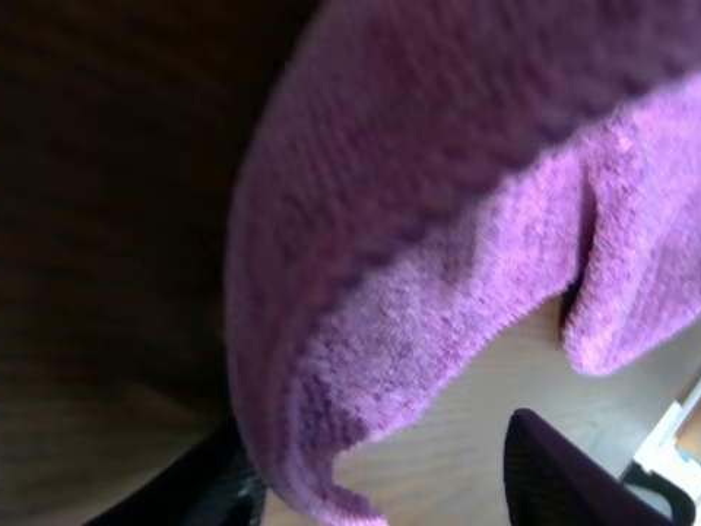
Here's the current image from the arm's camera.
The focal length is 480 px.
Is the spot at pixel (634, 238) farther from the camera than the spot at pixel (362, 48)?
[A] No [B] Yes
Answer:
[B]
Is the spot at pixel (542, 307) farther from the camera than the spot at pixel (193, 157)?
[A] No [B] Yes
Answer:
[B]
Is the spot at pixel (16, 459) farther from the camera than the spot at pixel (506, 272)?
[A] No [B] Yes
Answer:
[A]
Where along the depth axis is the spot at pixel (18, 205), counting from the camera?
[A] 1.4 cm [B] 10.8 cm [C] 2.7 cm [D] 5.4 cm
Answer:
[D]
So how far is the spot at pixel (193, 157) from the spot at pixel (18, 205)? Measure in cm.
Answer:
2.0 cm
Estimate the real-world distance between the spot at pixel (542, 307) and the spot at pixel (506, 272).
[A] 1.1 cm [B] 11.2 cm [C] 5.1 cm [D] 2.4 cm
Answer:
[C]
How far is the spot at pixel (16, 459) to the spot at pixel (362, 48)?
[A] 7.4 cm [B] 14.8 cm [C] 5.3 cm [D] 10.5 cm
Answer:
[A]
